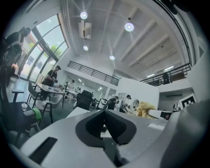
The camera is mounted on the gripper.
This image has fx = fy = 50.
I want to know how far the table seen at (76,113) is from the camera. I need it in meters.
0.660
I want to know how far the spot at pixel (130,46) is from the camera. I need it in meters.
3.868
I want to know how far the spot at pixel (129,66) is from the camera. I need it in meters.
6.102
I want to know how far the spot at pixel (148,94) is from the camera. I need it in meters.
1.787
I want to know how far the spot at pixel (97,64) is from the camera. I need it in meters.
5.469
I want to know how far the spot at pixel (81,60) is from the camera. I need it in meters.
5.190
